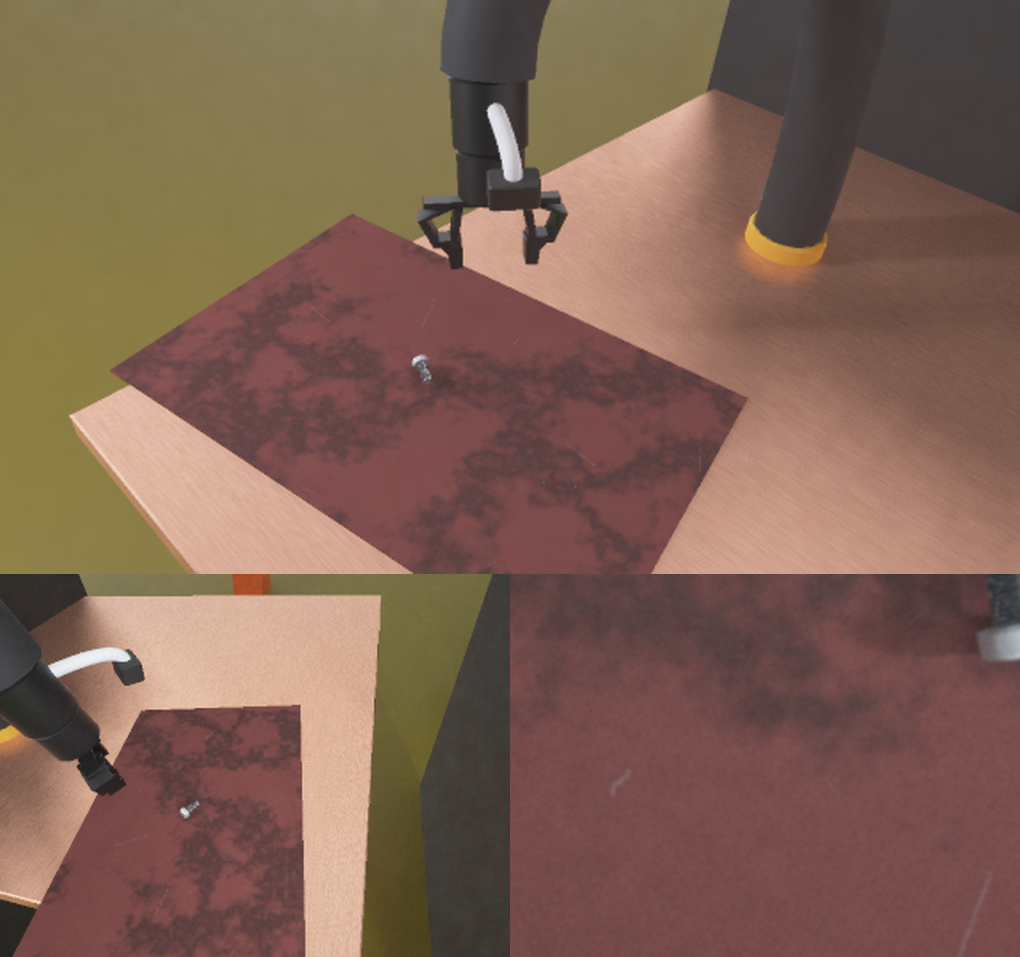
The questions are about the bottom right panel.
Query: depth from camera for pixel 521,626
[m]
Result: Somewhere near 0.179 m.
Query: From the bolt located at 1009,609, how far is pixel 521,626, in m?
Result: It comes to 0.112 m.
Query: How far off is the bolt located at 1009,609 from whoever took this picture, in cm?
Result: 17.7 cm.
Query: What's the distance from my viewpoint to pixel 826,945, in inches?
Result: I'd say 7.9 in.
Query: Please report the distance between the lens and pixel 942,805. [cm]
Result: About 19.6 cm.
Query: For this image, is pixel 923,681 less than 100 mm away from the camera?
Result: nope
